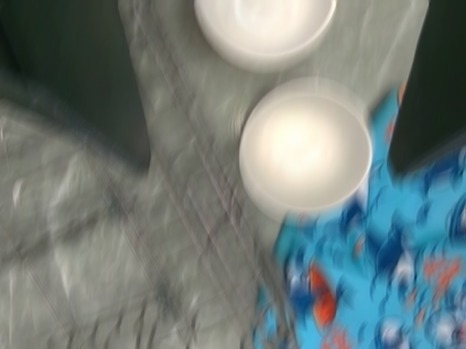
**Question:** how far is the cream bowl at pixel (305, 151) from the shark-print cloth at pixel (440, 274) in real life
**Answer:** ~0.186 m

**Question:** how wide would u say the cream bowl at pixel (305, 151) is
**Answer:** ~0.116 m

